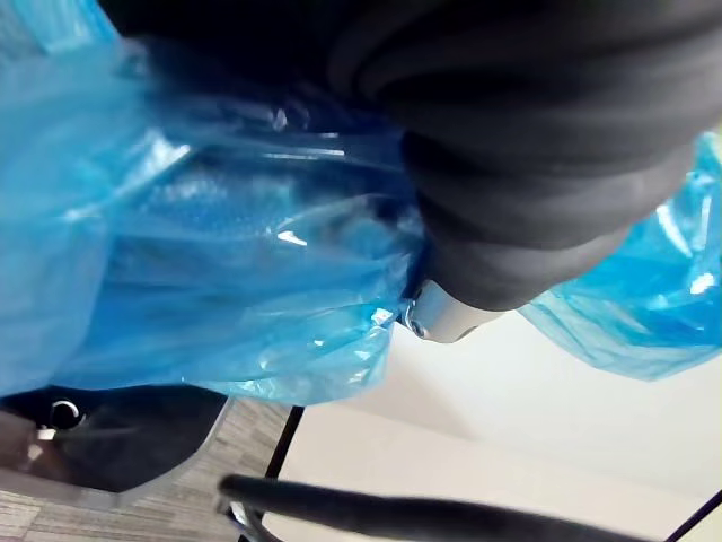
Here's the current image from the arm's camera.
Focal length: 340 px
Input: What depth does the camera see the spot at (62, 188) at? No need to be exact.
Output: About 10 cm.
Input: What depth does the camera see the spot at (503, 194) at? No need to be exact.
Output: About 8 cm.
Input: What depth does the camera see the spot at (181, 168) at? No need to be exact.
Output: About 11 cm.
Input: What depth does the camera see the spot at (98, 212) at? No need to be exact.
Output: About 10 cm.
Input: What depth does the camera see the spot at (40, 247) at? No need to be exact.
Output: About 10 cm.
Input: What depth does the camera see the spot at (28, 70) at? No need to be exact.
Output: About 9 cm.
